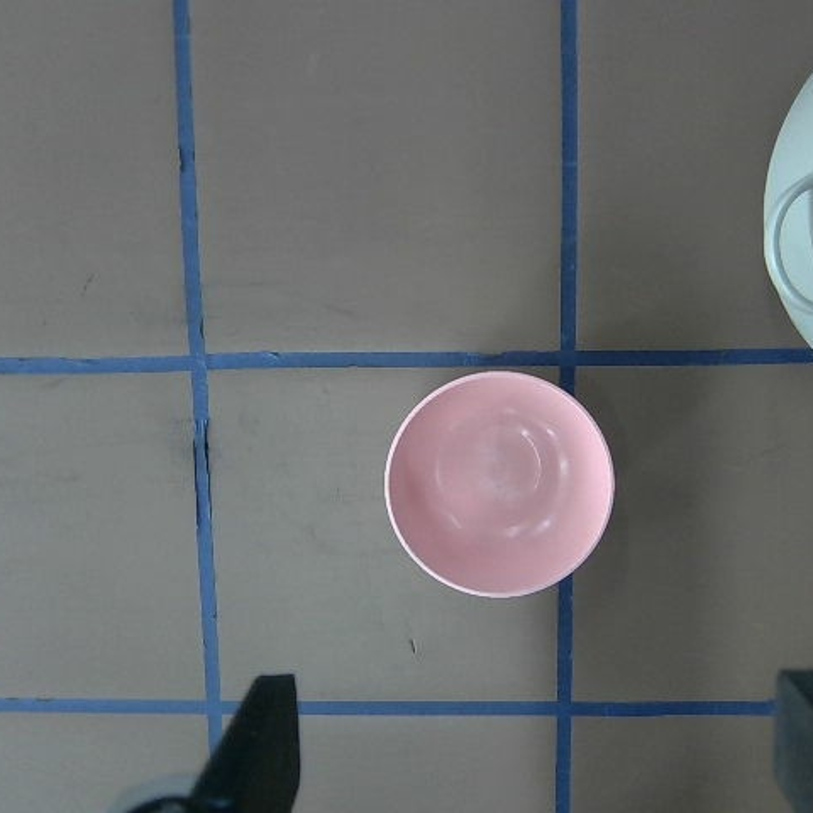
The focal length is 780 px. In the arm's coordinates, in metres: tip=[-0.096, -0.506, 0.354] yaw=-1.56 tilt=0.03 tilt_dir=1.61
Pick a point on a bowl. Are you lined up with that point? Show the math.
Bowl: pixel (497, 483)
Where the gripper would land: (506, 441)
Error right in the image ~ -0.006 m
Error up in the image ~ -0.028 m
Image right, in the arm's axes = (cos(yaw), sin(yaw)) = (cos(-1.56), sin(-1.56)) = (0.011, -1.000)
Image up, in the arm's axes = (-sin(yaw), cos(yaw)) = (1.000, 0.011)
Move = error right * image right + error up * image up = -0.006 * (0.011, -1.000) + (-0.028) * (1.000, 0.011) = (-0.028, 0.006) m
New position = tip + move = (-0.096, -0.506) + (-0.028, 0.006) = (-0.124, -0.500) m
Distance to move = sqrt((-0.028)**2 + 0.006**2) = 0.029 m
Lined up (within 0.02 m)? 0.029 >= 0.02, so no
